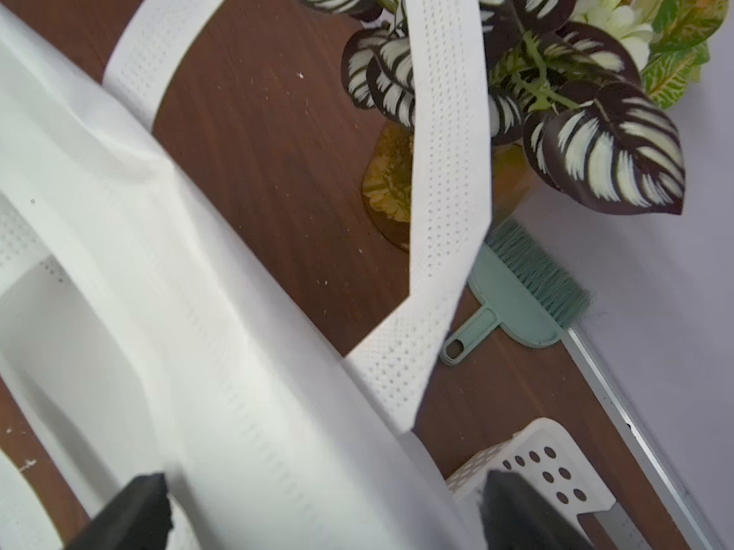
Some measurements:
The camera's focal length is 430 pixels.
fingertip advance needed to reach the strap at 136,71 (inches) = 2.8
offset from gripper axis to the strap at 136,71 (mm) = left by 51, up by 76
